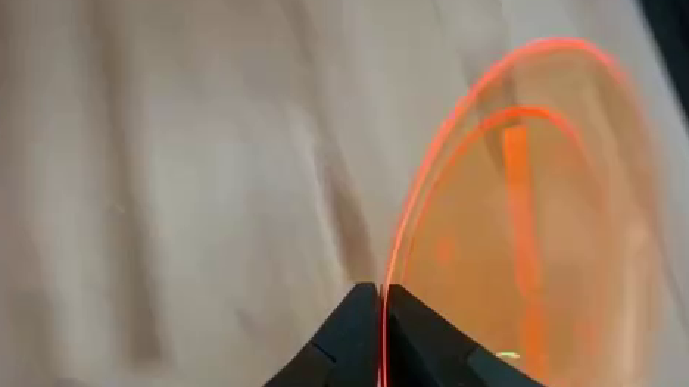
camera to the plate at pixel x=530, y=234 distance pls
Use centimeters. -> 26.1
